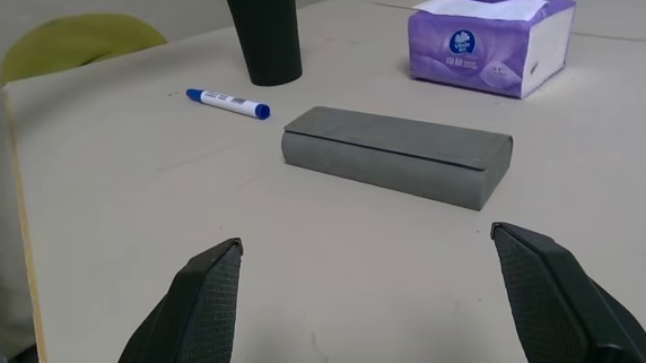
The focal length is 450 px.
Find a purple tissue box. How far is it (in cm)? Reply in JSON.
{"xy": [496, 55], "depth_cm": 38.4}
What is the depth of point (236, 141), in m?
0.392
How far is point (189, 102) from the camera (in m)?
0.487
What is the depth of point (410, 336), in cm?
20.3
